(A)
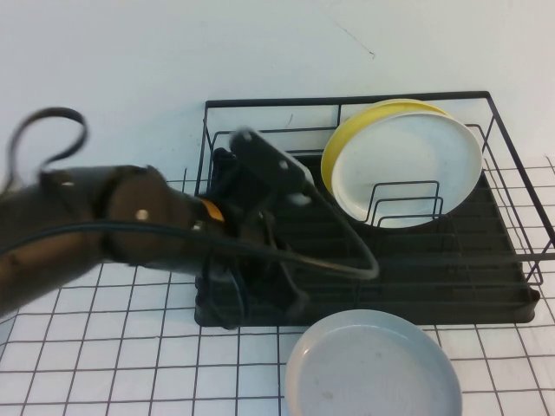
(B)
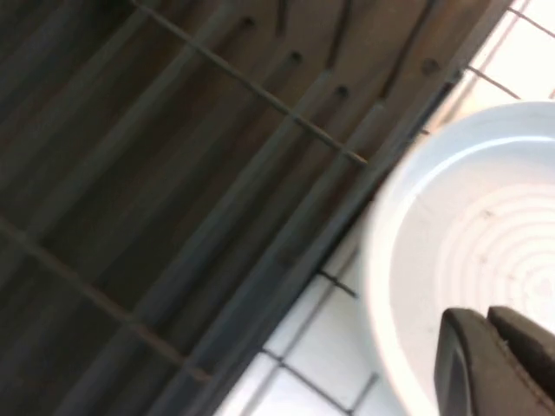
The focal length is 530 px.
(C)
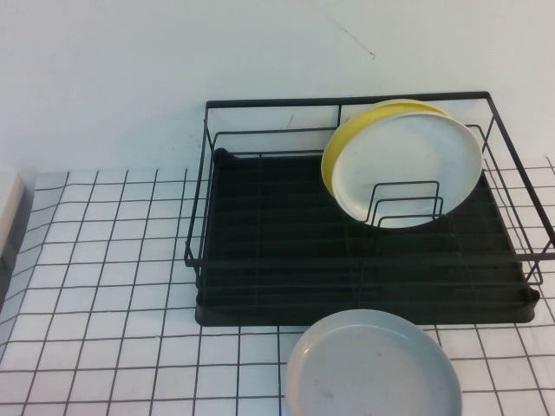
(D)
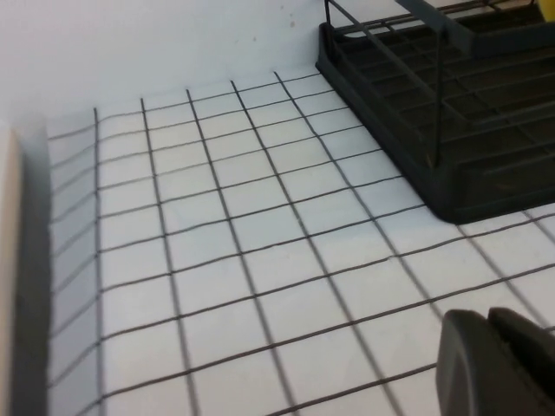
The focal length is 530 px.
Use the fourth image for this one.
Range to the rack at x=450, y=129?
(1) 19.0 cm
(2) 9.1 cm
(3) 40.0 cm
3
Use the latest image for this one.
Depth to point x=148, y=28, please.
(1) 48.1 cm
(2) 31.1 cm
1
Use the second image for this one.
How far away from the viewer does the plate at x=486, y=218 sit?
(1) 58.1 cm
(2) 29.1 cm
2
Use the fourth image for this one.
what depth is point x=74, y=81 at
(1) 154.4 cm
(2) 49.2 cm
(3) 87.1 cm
2
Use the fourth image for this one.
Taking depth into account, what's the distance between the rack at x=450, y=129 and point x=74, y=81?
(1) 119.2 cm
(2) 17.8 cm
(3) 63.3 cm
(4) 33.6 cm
4
